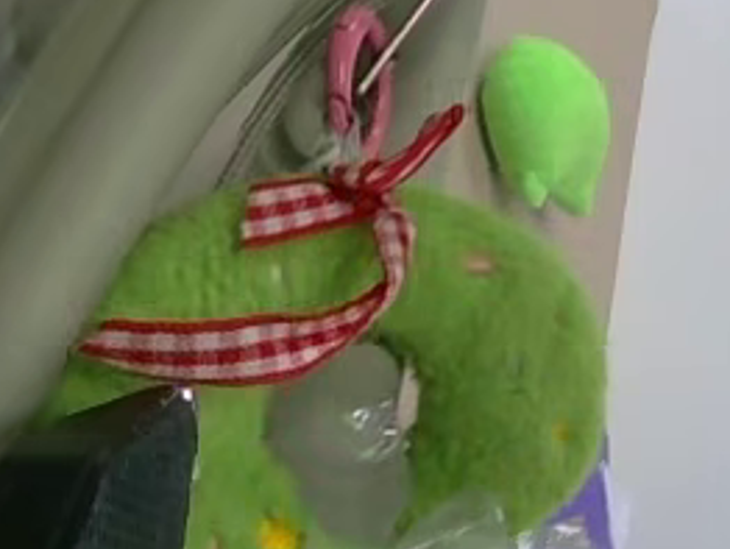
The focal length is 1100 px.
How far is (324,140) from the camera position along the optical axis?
133 millimetres

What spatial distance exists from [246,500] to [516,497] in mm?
34

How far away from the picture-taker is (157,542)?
0.091 metres

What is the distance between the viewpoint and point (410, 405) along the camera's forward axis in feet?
0.435

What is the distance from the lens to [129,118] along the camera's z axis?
110 millimetres

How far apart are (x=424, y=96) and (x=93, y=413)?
72mm

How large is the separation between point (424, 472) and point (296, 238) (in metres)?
0.033

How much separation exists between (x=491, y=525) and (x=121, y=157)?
60 millimetres

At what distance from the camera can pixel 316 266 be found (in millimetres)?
121

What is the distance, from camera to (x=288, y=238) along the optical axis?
0.396 feet

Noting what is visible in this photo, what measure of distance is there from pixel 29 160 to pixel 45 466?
0.040 metres

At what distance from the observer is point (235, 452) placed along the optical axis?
0.117 meters

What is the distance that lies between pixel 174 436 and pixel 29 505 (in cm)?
2.5

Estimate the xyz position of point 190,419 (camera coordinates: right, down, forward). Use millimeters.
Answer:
(-17, 14, 108)

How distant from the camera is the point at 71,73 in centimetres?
11.7

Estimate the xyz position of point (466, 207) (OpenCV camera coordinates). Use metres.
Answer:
(0.012, -0.008, 0.129)

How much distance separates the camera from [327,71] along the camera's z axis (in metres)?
0.136

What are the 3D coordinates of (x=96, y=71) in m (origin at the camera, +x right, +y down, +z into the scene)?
(-0.028, -0.021, 0.116)
